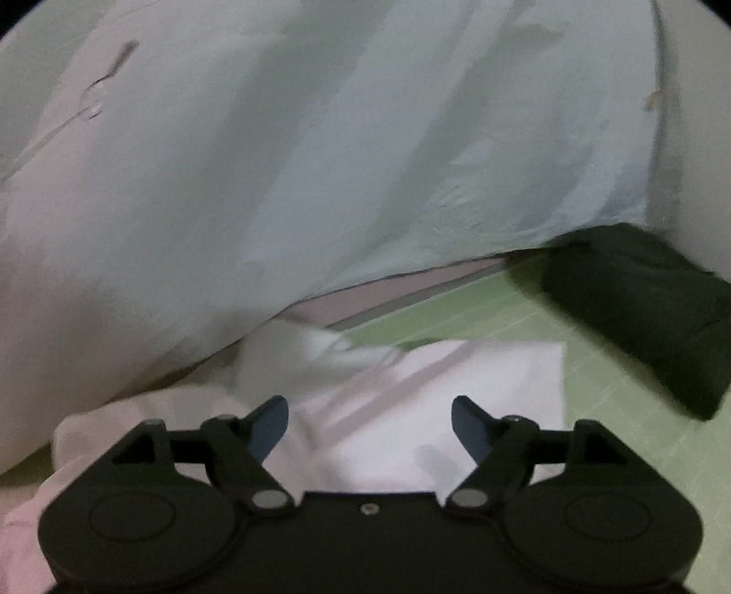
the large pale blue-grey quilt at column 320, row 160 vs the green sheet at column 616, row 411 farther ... the green sheet
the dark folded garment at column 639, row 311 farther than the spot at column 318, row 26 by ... 17.0 centimeters
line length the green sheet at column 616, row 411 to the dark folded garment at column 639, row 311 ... 13.7 centimeters
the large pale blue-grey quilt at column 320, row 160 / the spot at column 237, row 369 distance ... 20.3 centimeters
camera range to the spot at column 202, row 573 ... 3.4 centimeters
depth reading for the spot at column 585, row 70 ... 22.7 centimeters
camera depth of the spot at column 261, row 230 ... 23.6 centimeters
